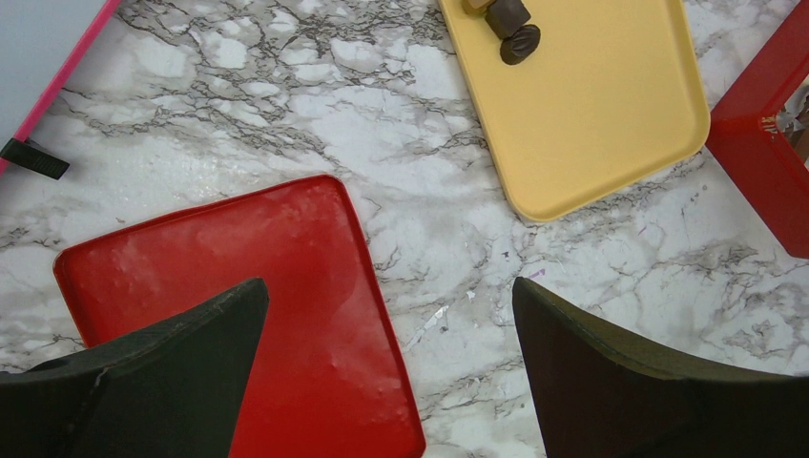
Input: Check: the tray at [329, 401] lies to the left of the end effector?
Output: yes
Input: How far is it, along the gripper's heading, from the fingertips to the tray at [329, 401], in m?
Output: 0.029 metres
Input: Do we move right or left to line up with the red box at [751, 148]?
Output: right
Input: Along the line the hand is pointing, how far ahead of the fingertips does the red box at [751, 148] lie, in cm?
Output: 21.3 centimetres
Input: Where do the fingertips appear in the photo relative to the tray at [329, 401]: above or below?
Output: above
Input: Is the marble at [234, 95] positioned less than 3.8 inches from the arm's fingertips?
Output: no
